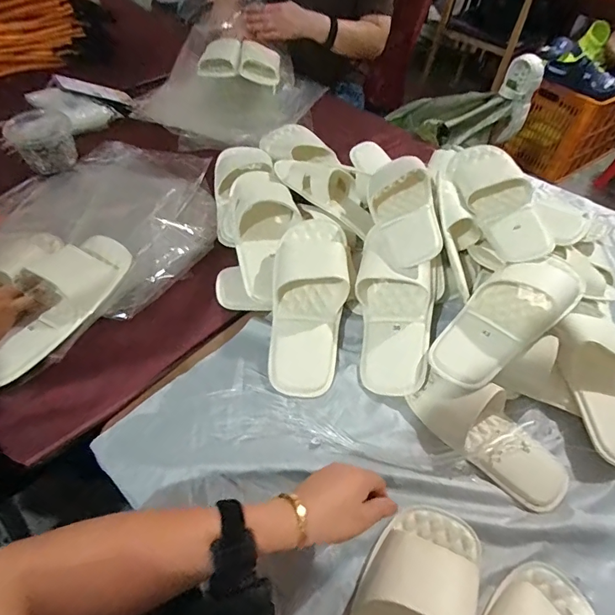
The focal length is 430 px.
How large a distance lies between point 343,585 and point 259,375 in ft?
0.874

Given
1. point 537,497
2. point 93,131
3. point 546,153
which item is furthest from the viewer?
point 546,153

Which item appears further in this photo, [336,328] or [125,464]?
[336,328]

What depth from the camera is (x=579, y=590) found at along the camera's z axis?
0.443 m

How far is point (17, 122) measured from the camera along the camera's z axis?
0.814 m

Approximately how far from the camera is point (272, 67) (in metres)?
1.043

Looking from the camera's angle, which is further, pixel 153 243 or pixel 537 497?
pixel 153 243

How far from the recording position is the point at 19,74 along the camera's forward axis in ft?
3.491

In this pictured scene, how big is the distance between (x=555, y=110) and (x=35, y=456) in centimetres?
229.7

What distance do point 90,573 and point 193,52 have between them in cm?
110.1

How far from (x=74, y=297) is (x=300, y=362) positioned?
0.341 m

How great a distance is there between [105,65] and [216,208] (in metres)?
0.881

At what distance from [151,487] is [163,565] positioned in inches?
6.98

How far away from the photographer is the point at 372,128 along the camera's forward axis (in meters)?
1.013

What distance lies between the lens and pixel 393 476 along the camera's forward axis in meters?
0.506

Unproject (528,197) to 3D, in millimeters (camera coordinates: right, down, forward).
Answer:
(340, -169, 669)

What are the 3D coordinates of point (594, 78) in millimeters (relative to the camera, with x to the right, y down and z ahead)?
(1208, -964, 1828)

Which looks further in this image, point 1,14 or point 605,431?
point 1,14

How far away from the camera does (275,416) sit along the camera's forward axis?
0.556 metres

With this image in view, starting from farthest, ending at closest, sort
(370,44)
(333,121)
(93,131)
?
(370,44), (333,121), (93,131)

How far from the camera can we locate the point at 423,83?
7.877 feet

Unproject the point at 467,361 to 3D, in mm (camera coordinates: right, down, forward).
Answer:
(206, 70, 559)

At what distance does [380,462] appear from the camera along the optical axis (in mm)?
520
